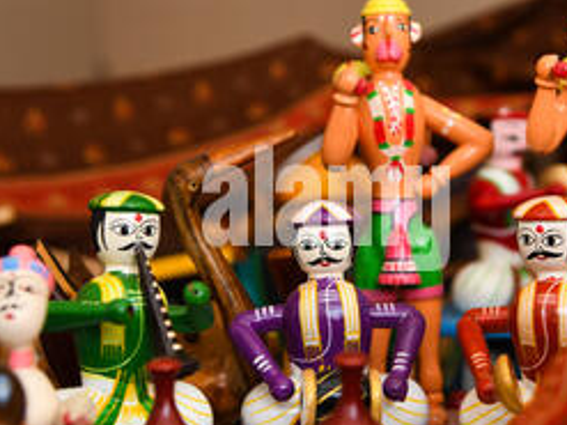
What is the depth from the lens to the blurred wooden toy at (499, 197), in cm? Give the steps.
Edge pixels: (524, 115), (460, 313)
Actual size across the view ~ 12.6 cm
Apparent size = sqrt((524 - 460)**2 + (313 - 115)**2) = 208 px
Focal length ~ 1430 px
Depth = focal length * actual size / apparent size = 1430 * 12.6 / 208 = 86.6 cm
